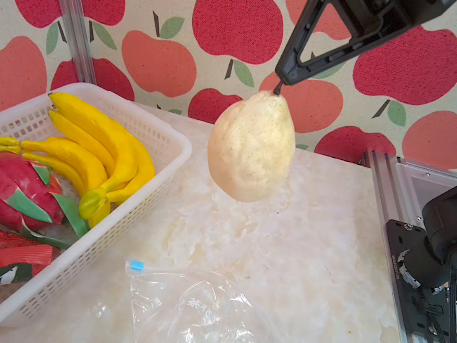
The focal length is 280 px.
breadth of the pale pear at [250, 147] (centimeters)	6.5
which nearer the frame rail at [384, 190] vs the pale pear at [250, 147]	pale pear
